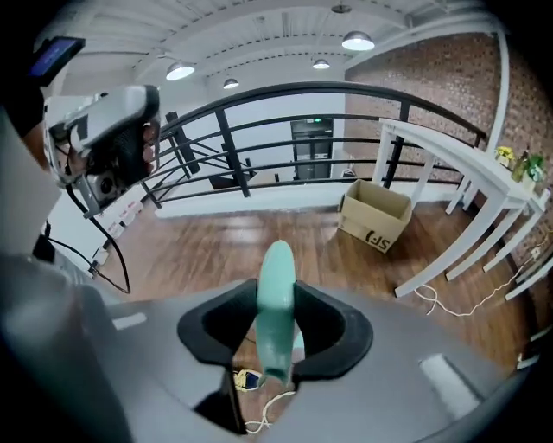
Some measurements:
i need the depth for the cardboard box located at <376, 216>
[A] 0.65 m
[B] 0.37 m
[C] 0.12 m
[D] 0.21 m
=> [A]
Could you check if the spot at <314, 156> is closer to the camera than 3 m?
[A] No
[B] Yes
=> [A]
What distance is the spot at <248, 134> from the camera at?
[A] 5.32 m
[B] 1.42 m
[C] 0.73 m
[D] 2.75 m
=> [A]
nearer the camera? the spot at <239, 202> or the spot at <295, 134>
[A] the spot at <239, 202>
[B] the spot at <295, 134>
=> [A]
